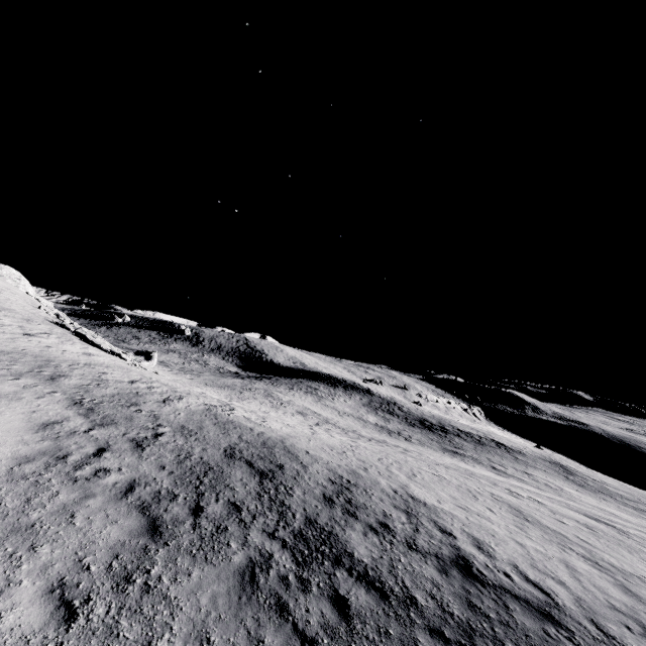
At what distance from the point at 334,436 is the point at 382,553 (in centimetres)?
1517

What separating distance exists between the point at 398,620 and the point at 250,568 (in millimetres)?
3177

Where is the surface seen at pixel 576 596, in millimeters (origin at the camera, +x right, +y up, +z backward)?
(6742, -7251, -8578)

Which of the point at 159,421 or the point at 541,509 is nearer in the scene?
the point at 159,421

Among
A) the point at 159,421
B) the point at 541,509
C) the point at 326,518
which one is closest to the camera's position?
the point at 326,518

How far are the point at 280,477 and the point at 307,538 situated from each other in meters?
3.03

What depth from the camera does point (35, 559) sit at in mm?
5840

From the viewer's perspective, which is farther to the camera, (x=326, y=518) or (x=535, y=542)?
(x=535, y=542)

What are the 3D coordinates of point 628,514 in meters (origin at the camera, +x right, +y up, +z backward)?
(33.77, -21.15, -35.72)

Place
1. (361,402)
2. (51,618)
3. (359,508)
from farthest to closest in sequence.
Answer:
(361,402) > (359,508) > (51,618)

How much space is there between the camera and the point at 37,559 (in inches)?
230

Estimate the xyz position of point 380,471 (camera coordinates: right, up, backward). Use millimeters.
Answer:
(2577, -6727, -14594)

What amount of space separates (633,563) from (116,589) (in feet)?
54.6

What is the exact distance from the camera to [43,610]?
5.07 m

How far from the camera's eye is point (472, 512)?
12500mm

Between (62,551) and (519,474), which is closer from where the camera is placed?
(62,551)

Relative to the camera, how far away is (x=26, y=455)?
28.1ft

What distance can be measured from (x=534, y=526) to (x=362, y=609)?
10291mm

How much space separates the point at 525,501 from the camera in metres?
17.2

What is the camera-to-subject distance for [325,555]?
7863 mm

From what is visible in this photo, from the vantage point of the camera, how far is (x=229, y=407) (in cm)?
2008

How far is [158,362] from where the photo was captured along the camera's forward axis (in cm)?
6950

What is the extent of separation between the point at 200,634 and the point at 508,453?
197 ft
